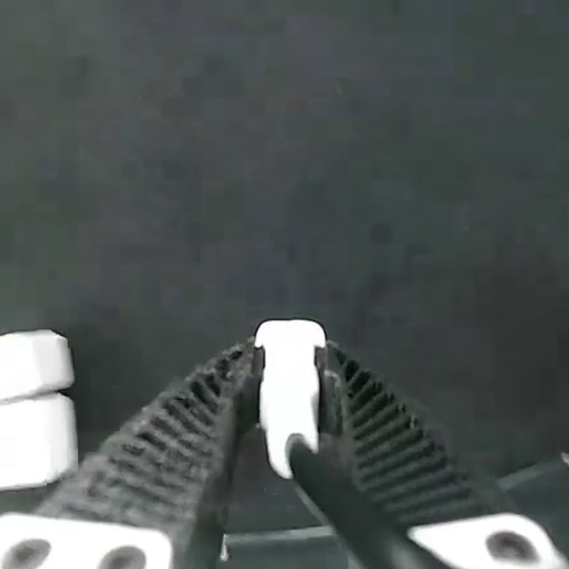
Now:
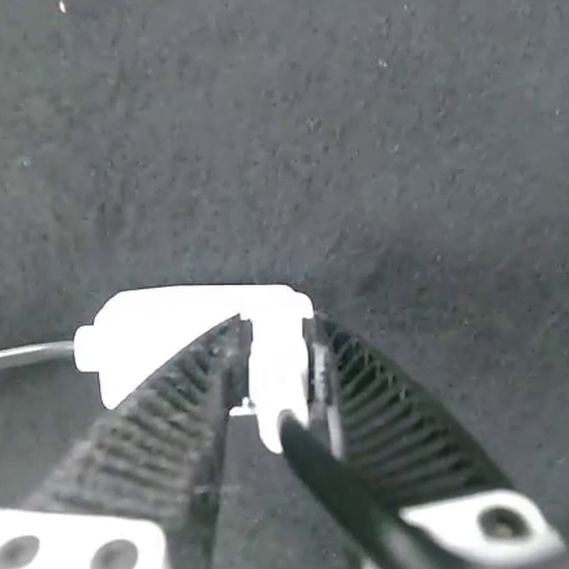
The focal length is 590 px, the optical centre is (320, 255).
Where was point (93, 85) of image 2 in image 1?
[162, 120]
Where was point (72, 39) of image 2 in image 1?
[146, 97]
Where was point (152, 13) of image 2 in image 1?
[193, 70]
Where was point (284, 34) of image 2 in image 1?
[273, 63]
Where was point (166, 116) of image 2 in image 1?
[208, 129]
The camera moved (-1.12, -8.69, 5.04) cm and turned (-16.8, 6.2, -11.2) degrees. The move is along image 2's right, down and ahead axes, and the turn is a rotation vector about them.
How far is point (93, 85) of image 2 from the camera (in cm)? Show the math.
Match in image 1: (162, 120)
Lens distortion: small
With the camera's turn undone = (162, 120) rotated by (16.8, -6.2, 11.2) degrees = (118, -132)
Shift in y = -132 - 85 = -217 px
Pixels from centre = -132 - 255 = -387 px
Depth = (focal length * move down - pixels from centre * move ahead) / shift = (590 * (-8.69) - (-387) * 5.04) / (-217) = (-5127.1 - (-1950.48)) / (-217) = -3176.62 / (-217) = 14.6 cm
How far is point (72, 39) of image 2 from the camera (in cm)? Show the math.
Match in image 1: (146, 97)
Lens distortion: small
With the camera's turn undone = (146, 97) rotated by (16.8, -6.2, 11.2) degrees = (102, -167)
Shift in y = -167 - 39 = -206 px
Pixels from centre = -167 - 255 = -422 px
Depth = (focal length * move down - pixels from centre * move ahead) / shift = (590 * (-8.69) - (-422) * 5.04) / (-206) = (-5127.1 - (-2126.88)) / (-206) = -3000.22 / (-206) = 14.6 cm
